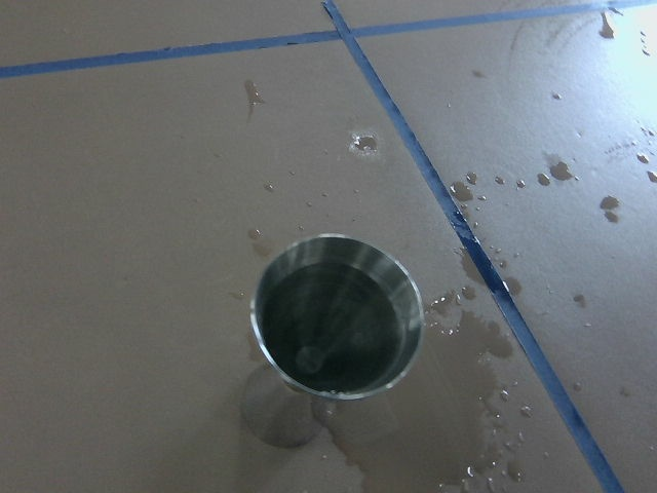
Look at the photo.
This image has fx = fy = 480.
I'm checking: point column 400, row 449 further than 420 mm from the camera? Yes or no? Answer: No
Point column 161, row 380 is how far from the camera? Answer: 221 mm
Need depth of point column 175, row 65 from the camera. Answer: 319 mm
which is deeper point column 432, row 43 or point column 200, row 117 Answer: Point column 432, row 43
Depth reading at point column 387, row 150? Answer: 318 mm
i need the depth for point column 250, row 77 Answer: 326 mm
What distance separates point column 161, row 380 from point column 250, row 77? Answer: 208 mm
